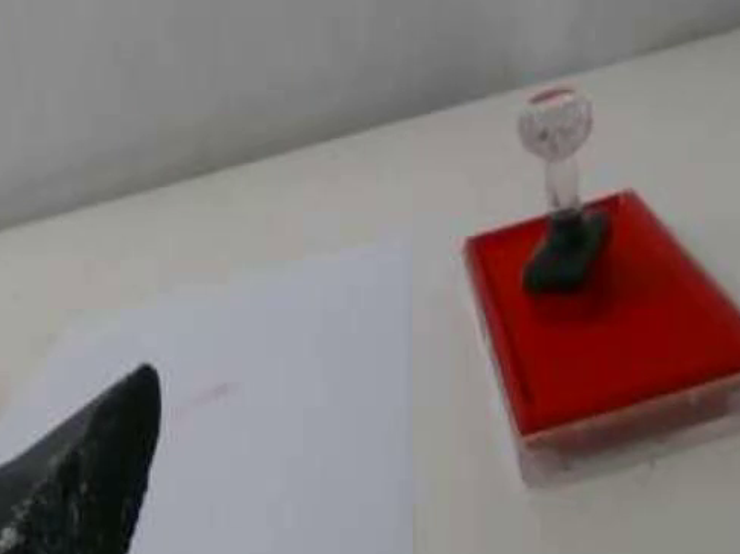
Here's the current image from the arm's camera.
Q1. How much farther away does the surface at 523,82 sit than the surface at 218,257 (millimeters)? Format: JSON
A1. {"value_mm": 143}

